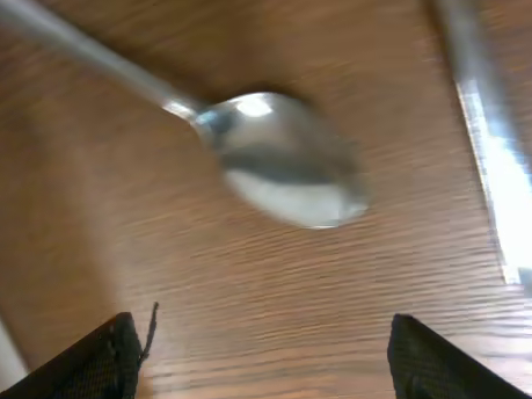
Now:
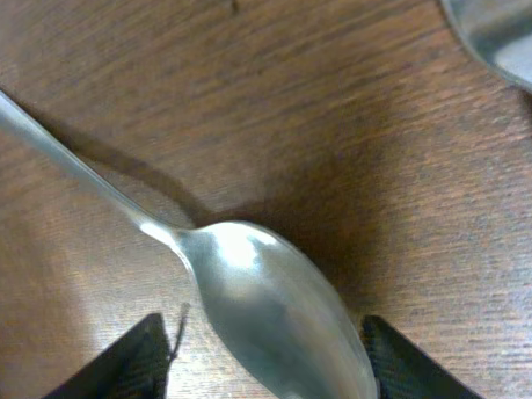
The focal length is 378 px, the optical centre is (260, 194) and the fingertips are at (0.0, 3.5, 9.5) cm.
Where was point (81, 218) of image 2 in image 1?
[84, 104]
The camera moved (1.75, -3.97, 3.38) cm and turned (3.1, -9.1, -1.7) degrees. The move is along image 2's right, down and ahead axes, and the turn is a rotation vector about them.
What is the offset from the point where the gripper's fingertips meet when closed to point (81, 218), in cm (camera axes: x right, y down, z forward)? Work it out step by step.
Match in image 1: (84, 104)
Lens distortion: small
Without the rotation = (84, 104) rotated by (-3.1, 9.1, 1.7) degrees = (156, 126)
Disparity in y = 126 - 218 = -92 px
Pixels from centre = 126 - 194 = -68 px
Depth = (focal length * move down - pixels from centre * move ahead) / disparity = (378 * (-3.97) - (-68) * 3.38) / (-92) = (-1500.66 - (-229.84)) / (-92) = -1270.82 / (-92) = 13.8 cm
Right of the camera = (x - centre x) * depth / focal length = (81 - 260) * 13.8 / 378 = -6.5 cm
Down from the camera = (y - centre y) * depth / focal length = (218 - 194) * 13.8 / 378 = 0.9 cm
Offset = (right, down, depth) - fingertips = (-6.5, 0.9, 13.8) - (0.0, 3.5, 9.5) = (-6.5, -2.6, 4.3) cm
Between the fingers? no
